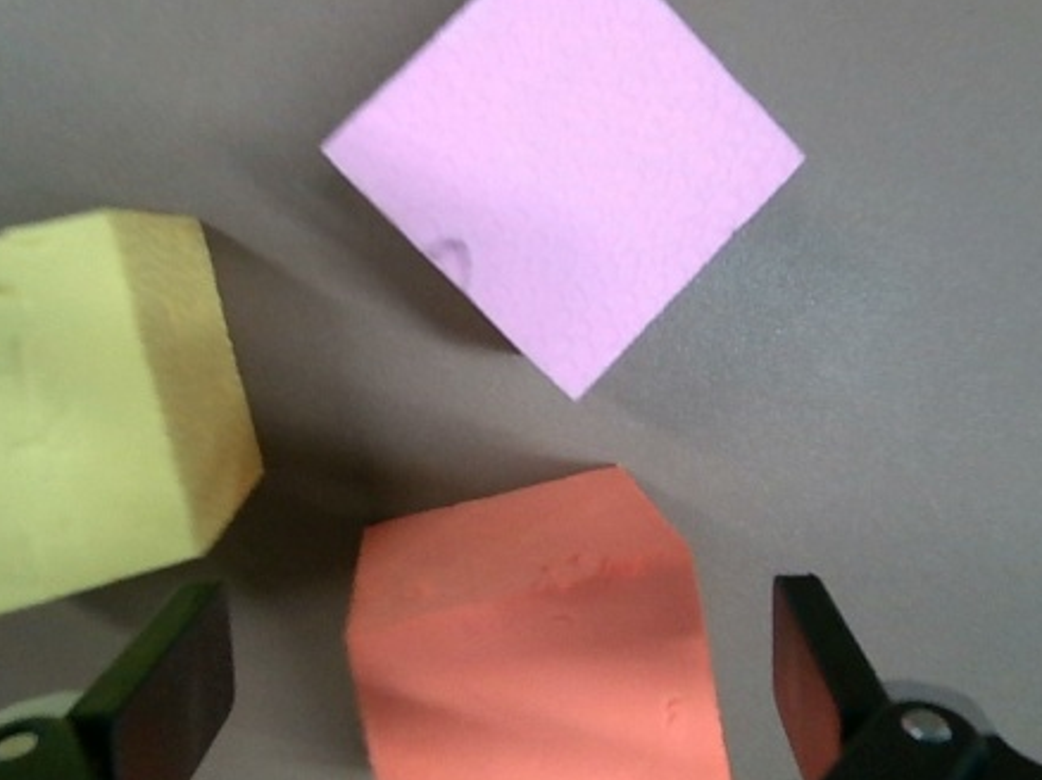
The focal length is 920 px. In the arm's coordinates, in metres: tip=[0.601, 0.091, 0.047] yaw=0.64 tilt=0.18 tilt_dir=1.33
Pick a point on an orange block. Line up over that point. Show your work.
Orange block: pixel (531, 655)
Going straight down, the gripper lands at: (503, 590)
Gap right in the picture: about 0.005 m
Gap up in the picture: about -0.010 m
Picture right, in the arm's axes = (cos(yaw), sin(yaw)) = (cos(0.64), sin(0.64)) = (0.802, 0.597)
Picture up, in the arm's axes = (-sin(yaw), cos(yaw)) = (-0.597, 0.802)
Move = gap right * picture right + gap up * picture up = 0.005 * (0.802, 0.597) + (-0.010) * (-0.597, 0.802) = (0.010, -0.005) m
New position = tip + move = (0.601, 0.091) + (0.010, -0.005) = (0.611, 0.086) m
Distance to move = sqrt(0.010^2 + (-0.005)^2) = 0.011 m
Already lined up (within 0.02 m)? 0.011 < 0.02, so yes
